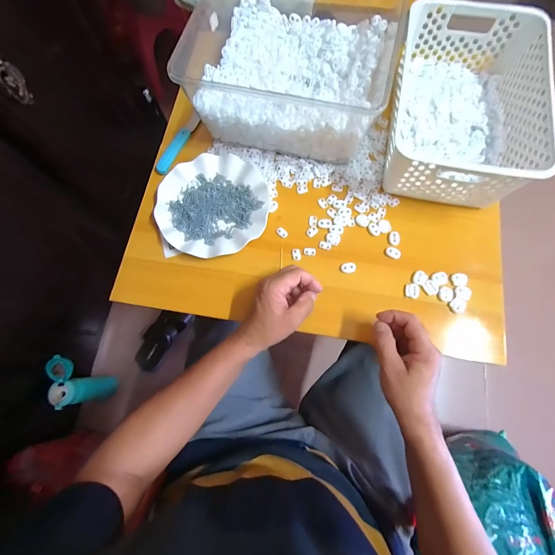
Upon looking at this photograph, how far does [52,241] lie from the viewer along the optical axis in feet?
2.137

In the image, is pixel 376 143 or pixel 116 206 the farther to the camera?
pixel 116 206

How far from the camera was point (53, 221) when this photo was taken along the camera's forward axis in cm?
63.5

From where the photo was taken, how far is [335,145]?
45.4 cm

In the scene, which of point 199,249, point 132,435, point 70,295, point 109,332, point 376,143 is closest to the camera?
point 132,435

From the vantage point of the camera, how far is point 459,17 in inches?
18.57

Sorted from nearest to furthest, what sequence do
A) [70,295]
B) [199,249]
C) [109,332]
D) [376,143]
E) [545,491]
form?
[199,249] → [376,143] → [545,491] → [70,295] → [109,332]

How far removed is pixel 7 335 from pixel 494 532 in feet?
3.460

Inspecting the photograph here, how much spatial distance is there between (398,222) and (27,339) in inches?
33.60

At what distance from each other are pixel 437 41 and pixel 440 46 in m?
0.012

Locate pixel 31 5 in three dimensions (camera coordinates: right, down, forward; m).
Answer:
(-0.438, -0.485, 0.515)

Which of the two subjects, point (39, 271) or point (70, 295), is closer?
point (39, 271)

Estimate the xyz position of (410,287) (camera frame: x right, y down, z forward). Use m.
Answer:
(0.203, 0.016, 0.442)

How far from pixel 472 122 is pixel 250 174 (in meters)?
0.373

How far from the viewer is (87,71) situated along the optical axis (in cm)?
62.8

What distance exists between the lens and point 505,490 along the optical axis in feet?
1.877

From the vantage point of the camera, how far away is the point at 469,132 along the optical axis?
1.547 ft

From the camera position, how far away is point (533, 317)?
1262 millimetres

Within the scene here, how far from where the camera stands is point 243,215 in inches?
18.81

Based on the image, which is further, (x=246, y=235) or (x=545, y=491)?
(x=545, y=491)

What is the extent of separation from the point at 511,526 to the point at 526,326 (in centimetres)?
102.6

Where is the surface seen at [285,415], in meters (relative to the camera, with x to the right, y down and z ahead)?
(0.015, 0.243, 0.511)

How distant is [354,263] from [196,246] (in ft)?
0.827
